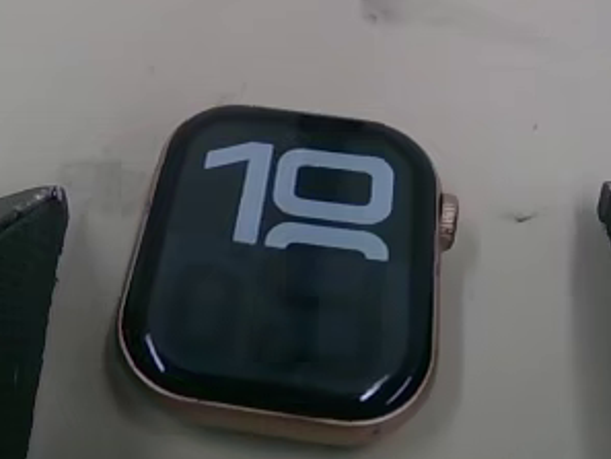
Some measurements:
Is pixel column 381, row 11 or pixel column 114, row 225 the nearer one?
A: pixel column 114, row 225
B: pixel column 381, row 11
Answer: A
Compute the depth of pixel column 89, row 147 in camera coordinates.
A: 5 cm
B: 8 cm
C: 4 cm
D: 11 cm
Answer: D
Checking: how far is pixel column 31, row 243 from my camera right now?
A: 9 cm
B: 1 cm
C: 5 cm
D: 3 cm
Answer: A
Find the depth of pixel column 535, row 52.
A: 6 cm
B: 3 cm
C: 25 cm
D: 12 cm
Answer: D
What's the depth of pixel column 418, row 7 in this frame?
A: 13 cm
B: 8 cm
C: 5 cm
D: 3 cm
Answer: A
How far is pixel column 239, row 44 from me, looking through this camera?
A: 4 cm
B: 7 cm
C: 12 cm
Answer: C
